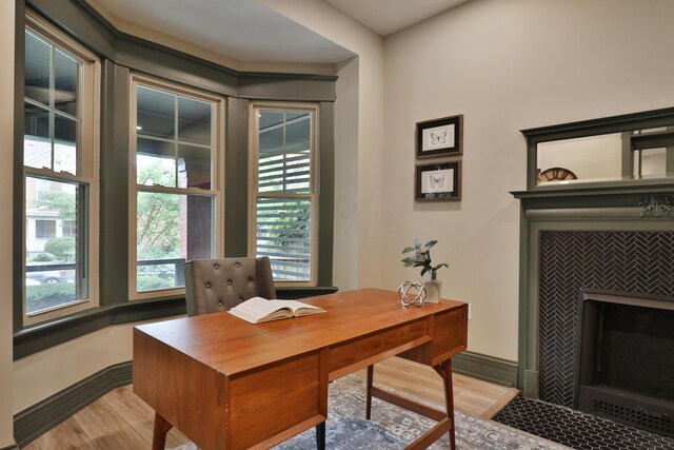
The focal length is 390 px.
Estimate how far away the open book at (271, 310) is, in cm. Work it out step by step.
Endpoints: (228, 312), (325, 311)
True size ≈ 40.1 cm
Size in pixels = sqrt((325 - 228)^2 + (312 - 311)^2) = 97 px
Depth = focal length * true size / size in pixels = 390 * 40.1 / 97 = 161.2 cm
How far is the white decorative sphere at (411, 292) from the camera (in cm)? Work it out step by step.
Endpoints: (397, 293), (426, 293)
True size ≈ 14.1 cm
Size in pixels = 426 - 397 = 29 px
Depth = focal length * true size / size in pixels = 390 * 14.1 / 29 = 189.6 cm
